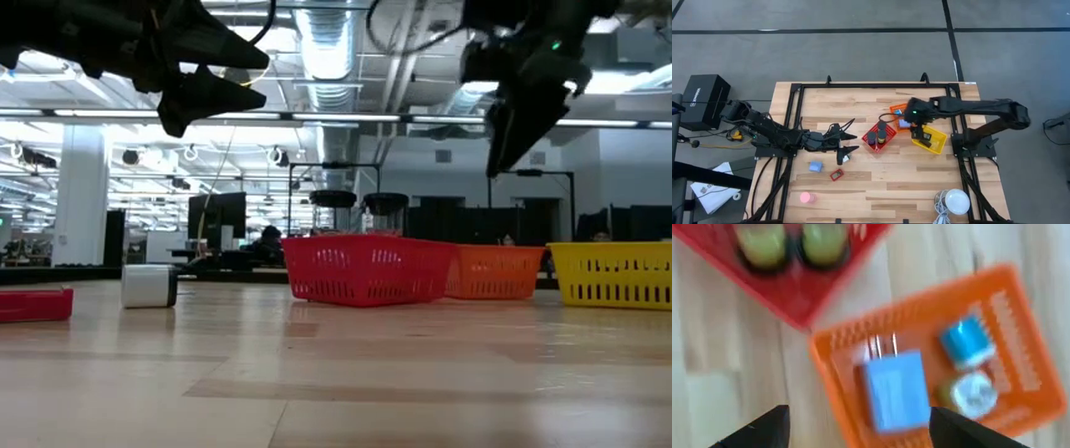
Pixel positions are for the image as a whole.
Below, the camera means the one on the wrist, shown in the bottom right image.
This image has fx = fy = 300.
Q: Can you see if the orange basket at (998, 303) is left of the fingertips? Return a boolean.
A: False
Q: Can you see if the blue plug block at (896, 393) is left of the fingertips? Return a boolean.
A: False
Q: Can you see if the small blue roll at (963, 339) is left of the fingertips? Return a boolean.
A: False
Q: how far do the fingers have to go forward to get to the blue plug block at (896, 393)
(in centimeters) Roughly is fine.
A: Around 11 centimeters.
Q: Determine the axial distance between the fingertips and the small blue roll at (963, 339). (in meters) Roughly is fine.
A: Around 0.12 meters.
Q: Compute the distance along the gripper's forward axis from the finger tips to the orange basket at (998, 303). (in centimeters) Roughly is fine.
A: Around 13 centimeters.
